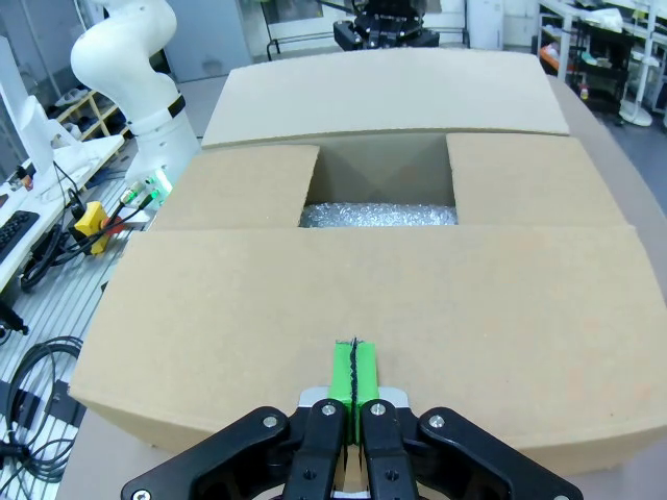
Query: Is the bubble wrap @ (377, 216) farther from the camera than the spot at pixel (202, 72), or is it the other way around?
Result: the spot at pixel (202, 72)
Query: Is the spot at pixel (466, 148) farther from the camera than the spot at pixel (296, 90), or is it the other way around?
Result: the spot at pixel (296, 90)
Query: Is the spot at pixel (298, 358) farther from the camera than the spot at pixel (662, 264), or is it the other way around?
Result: the spot at pixel (662, 264)
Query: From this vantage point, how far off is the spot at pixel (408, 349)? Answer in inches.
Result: 6.6 inches
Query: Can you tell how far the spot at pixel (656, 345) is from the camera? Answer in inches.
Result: 5.5 inches
